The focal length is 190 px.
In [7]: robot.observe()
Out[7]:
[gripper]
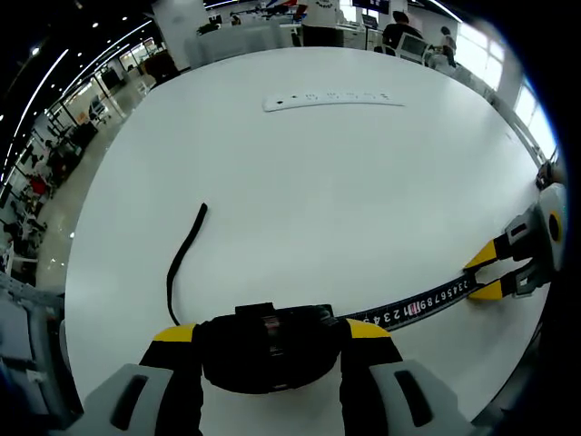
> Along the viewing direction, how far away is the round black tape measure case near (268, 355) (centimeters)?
around 7.3 cm
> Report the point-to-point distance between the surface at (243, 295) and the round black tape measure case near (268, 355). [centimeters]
around 9.9 cm
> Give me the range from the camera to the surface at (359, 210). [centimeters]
around 18.9 cm
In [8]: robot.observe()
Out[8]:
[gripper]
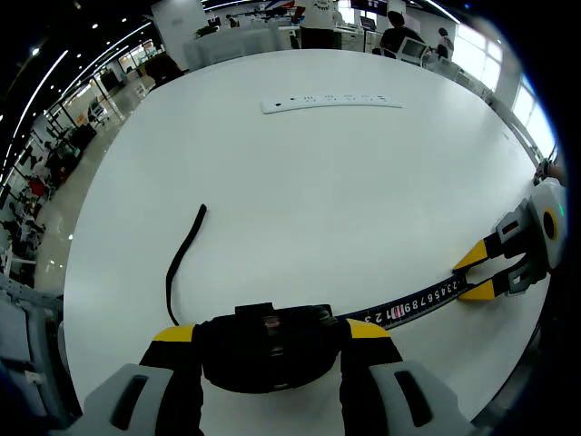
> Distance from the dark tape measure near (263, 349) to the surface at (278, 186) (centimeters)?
around 17.5 cm
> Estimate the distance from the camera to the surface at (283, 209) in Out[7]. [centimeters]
around 20.0 cm
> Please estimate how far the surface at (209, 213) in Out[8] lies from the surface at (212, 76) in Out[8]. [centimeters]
around 55.5 cm
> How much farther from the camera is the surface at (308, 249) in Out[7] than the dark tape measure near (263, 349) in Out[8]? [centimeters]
10.5 cm
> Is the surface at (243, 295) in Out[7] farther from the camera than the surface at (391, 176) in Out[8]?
no
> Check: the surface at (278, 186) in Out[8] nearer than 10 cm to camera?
no
